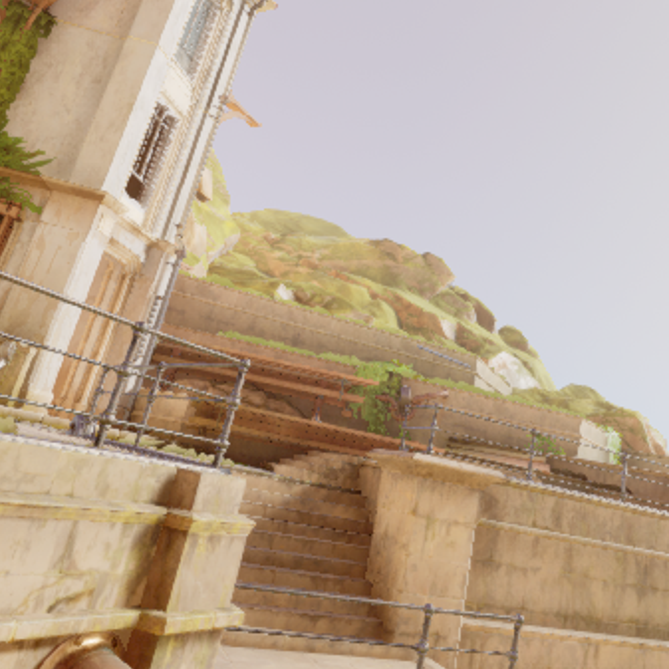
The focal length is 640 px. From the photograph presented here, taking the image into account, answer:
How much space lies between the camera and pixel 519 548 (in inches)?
415

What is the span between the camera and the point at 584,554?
11.0m

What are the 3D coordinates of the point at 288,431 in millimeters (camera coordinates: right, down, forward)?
(-946, 2143, 15308)

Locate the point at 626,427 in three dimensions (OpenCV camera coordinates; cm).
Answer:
(1047, 325, 2209)

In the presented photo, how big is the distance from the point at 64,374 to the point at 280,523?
8.10 metres

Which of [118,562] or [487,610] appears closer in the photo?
[118,562]

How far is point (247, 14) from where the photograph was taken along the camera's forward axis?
18.1m

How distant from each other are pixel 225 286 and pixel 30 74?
24.3 ft

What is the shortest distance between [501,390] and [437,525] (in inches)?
602

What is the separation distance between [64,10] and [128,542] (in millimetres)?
13988

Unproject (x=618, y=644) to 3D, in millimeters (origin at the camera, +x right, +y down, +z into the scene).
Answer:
(4764, 5064, 10729)

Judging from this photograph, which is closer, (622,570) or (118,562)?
(118,562)

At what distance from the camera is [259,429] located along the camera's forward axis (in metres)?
14.8

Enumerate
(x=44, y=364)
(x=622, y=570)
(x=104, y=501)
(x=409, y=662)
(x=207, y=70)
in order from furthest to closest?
(x=207, y=70) > (x=44, y=364) > (x=622, y=570) > (x=409, y=662) > (x=104, y=501)

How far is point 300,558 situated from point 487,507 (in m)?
3.04

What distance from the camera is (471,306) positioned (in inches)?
1293

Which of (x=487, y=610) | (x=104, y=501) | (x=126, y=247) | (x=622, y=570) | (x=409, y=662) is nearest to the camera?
(x=104, y=501)

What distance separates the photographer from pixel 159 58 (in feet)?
48.3

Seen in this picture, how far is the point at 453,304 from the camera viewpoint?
32.6m

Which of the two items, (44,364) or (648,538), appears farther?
(44,364)

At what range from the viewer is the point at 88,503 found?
471 cm

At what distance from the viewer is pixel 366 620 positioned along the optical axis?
908 cm

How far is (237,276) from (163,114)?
943 centimetres
